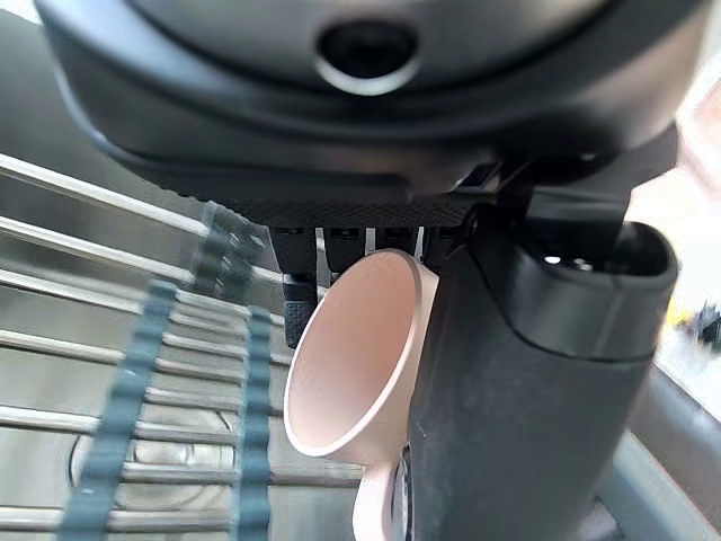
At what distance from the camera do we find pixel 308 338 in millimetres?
159

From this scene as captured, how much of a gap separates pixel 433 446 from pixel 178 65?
2.93 inches

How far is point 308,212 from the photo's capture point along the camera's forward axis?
3.71 inches

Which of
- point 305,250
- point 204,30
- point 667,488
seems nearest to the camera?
point 204,30

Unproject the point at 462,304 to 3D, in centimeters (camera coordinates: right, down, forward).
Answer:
(1.5, 0.4, 6.0)

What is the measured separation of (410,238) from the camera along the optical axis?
14.8 centimetres

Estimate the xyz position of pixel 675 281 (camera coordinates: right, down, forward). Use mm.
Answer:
(44, -1, 49)

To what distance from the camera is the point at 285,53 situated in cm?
4.1

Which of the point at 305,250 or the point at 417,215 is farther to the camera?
the point at 305,250

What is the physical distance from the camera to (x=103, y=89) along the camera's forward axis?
0.148 ft

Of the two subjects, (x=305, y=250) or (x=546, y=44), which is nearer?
(x=546, y=44)

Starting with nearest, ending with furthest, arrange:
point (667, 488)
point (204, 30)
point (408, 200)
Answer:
1. point (204, 30)
2. point (408, 200)
3. point (667, 488)

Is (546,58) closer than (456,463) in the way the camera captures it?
Yes

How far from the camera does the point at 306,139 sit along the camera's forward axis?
0.161 feet

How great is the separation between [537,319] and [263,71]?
5.0cm

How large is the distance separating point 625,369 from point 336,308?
0.399 ft

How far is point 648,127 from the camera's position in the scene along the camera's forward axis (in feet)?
0.156

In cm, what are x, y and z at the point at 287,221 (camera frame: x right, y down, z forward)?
(-2.6, -1.9, 10.0)

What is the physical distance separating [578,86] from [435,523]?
82 millimetres

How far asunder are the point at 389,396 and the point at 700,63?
87mm

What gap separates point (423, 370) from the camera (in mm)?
74

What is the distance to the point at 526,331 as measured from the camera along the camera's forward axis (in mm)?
51

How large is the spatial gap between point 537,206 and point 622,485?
68 millimetres
